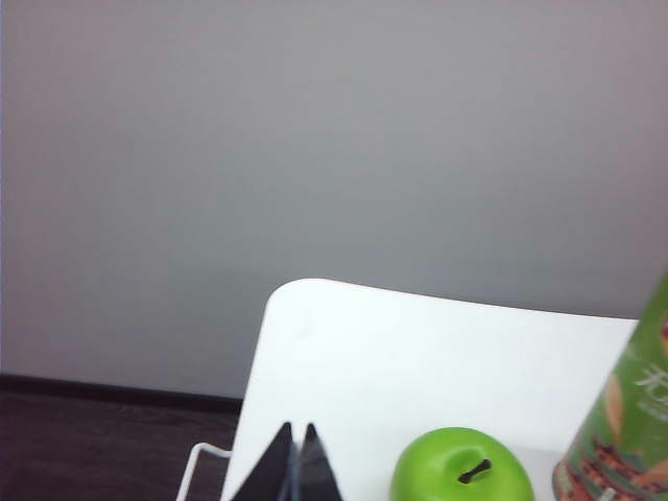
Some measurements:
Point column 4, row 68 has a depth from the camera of 708 mm.
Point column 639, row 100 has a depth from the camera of 683 mm.
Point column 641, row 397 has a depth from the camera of 250 mm.
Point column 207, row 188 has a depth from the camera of 813 mm.
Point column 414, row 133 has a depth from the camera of 737 mm.
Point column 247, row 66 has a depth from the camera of 697 mm.
